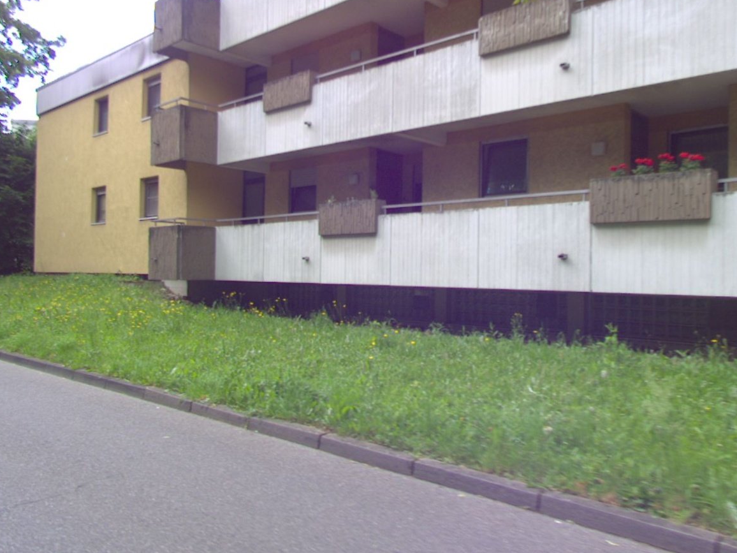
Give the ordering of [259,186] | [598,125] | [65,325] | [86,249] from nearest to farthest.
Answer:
[598,125], [65,325], [259,186], [86,249]

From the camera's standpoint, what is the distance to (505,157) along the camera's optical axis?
13.9 metres

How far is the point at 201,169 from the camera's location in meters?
16.6

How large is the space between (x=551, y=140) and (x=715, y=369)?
5222mm

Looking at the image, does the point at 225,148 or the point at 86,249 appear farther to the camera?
the point at 86,249

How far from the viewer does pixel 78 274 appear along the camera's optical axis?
21014 millimetres

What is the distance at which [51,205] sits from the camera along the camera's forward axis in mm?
22780

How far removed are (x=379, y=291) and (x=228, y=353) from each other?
5.56m

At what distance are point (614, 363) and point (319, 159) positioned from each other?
31.9 feet

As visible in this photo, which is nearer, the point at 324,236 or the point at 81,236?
the point at 324,236

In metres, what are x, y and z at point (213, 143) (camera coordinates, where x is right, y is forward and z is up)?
(-3.71, 15.48, 3.11)

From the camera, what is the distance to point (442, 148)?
12471mm

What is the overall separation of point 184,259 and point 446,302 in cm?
639

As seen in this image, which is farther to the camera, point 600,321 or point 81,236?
point 81,236

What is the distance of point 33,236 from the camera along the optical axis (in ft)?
84.6

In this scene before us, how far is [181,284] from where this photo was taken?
1664 cm

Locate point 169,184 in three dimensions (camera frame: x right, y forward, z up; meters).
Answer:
(-5.18, 16.91, 2.36)

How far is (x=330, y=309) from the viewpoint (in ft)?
49.5

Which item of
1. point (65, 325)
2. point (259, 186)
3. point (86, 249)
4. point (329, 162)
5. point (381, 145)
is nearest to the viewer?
point (65, 325)

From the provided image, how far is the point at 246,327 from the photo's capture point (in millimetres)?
11346

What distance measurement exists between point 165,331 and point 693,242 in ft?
27.4

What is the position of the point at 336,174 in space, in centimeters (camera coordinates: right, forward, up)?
(-73, 1473, 231)

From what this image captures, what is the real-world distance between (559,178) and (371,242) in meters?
3.53
